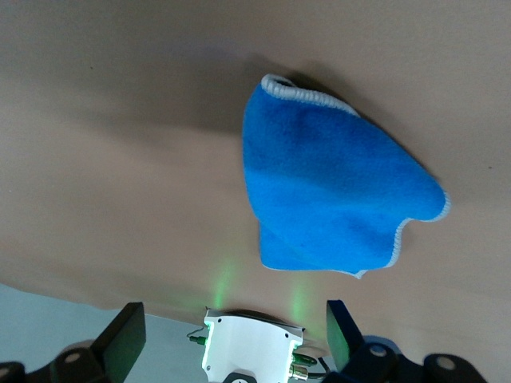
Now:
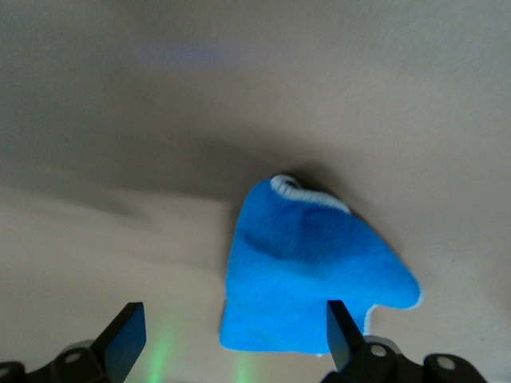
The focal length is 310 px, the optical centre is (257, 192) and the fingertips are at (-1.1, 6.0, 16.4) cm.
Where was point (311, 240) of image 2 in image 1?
[309, 141]
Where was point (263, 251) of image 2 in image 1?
[266, 156]
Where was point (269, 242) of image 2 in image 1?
[268, 145]
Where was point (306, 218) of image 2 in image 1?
[303, 118]
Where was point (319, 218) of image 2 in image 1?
[317, 117]
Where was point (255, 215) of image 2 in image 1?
[252, 119]
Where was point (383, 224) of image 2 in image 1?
[402, 131]
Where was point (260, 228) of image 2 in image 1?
[258, 131]
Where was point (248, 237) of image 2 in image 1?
[251, 143]
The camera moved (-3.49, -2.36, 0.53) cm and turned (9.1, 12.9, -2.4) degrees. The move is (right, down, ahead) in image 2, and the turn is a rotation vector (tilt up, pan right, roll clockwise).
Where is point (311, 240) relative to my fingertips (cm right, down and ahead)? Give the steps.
Same point in image 1: (309, 141)
Lens distortion: small
Corrected for the turn = (309, 141) rotated by (-9.1, -12.9, 2.4) degrees = (239, 192)
Disparity in x = 239 - 311 = -72 px
Pixels from centre = 239 - 257 = -18 px
Depth = (focal length * move right - pixels from centre * move ahead) / disparity = (310 * (-3.49) - (-18) * 0.53) / (-72) = (-1081.9 - (-9.54)) / (-72) = -1072.36 / (-72) = 14.9 cm
Right of the camera = (x - centre x) * depth / focal length = (311 - 257) * 14.9 / 310 = 2.6 cm
Down from the camera = (y - centre y) * depth / focal length = (240 - 192) * 14.9 / 310 = 2.3 cm
From the fingertips = (right, down, depth) - fingertips = (2.6, 2.3, 14.9) - (-1.1, 6.0, 16.4) = (3.7, -3.7, -1.5) cm
Between the fingers? no
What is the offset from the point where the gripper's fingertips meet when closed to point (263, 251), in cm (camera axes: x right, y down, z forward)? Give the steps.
Same point in image 1: (266, 156)
Lens distortion: small
Corrected for the turn = (266, 156) rotated by (-9.1, -12.9, 2.4) degrees = (196, 204)
Disparity in x = 196 - 263 = -67 px
Pixels from centre = 196 - 257 = -61 px
Depth = (focal length * move right - pixels from centre * move ahead) / disparity = (310 * (-3.49) - (-61) * 0.53) / (-67) = (-1081.9 - (-32.33)) / (-67) = -1049.57 / (-67) = 15.7 cm
Right of the camera = (x - centre x) * depth / focal length = (263 - 257) * 15.7 / 310 = 0.3 cm
Down from the camera = (y - centre y) * depth / focal length = (251 - 192) * 15.7 / 310 = 3.0 cm
From the fingertips = (right, down, depth) - fingertips = (0.3, 3.0, 15.7) - (-1.1, 6.0, 16.4) = (1.4, -3.0, -0.7) cm
Between the fingers? no
